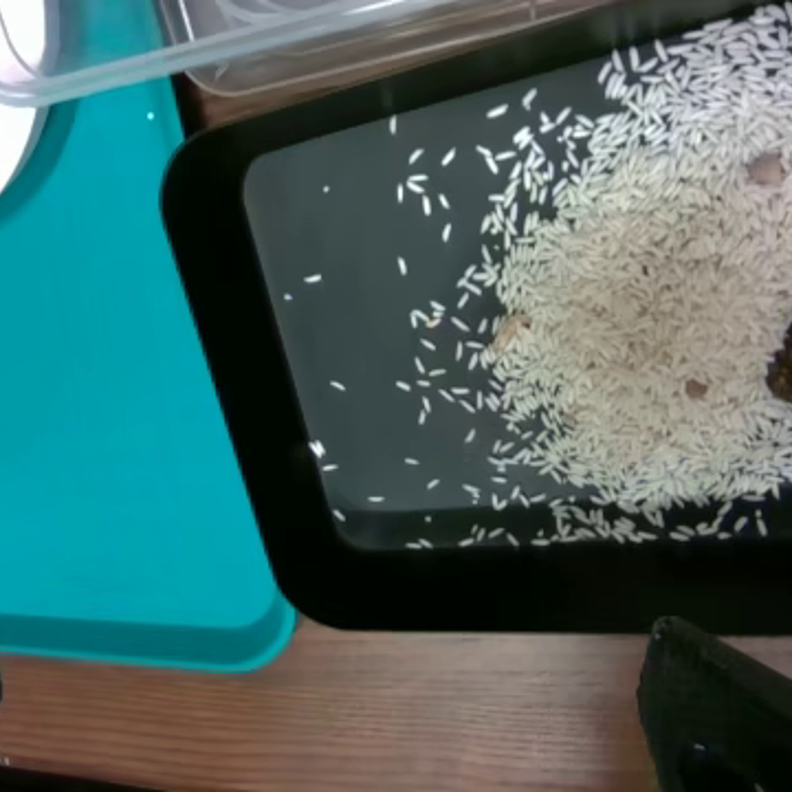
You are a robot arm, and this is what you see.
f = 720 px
[request] Need the left-right offset of the black tray located at column 280, row 205 wrt the fingertips.
[reply] Left: 1.4cm
[request] Robot, how far forward along the tool axis is the black tray located at column 280, row 205 from your fingertips?
[reply] Approx. 19.4cm
[request] Up-down offset from the TCP line to the black tray located at column 280, row 205, per the wrist camera?
[reply] Up: 2.5cm
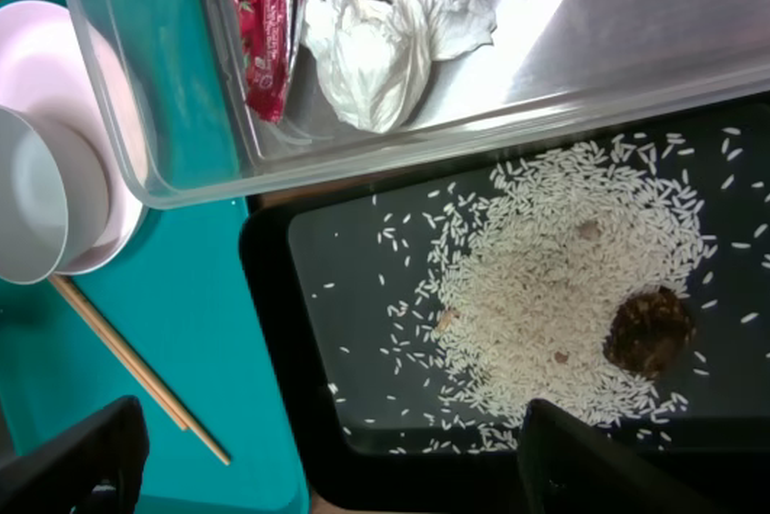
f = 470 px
[request] Need the left-right offset of the plate located at column 21, row 70 wrt the fingertips.
[reply] Left: 22.6cm
[request] Robot, how far forward along the tool axis is the plate located at column 21, row 70 from your fingertips?
[reply] Approx. 28.6cm
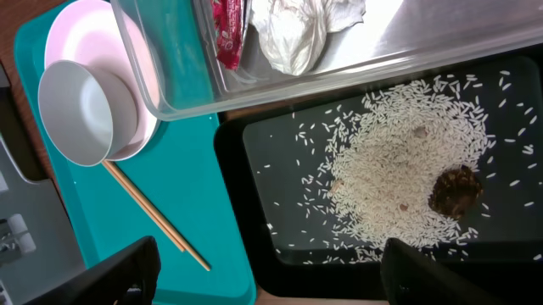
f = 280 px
[request] Need the left-right offset of the wooden chopstick located at column 146, row 206 wrt the fingertips.
[reply] Left: 16.5cm
[request] Robot, how far forward along the tool axis is the black tray located at column 253, row 138 from your fingertips?
[reply] Approx. 19.7cm
